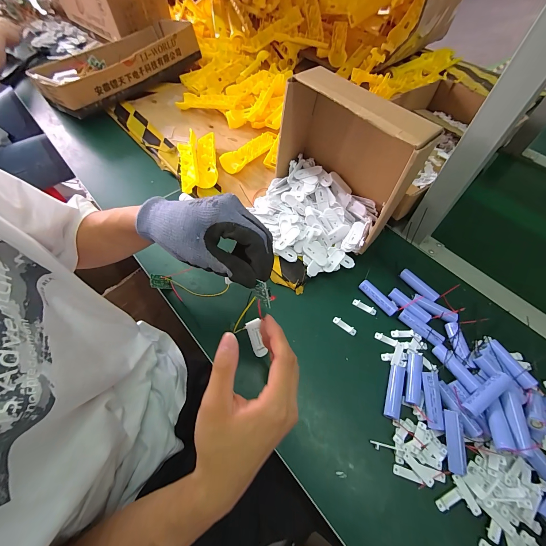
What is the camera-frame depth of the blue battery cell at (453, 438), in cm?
31.1
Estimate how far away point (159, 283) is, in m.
0.430
